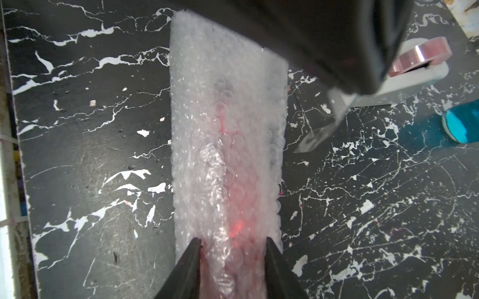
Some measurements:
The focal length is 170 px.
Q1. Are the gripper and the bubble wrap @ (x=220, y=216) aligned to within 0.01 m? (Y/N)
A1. N

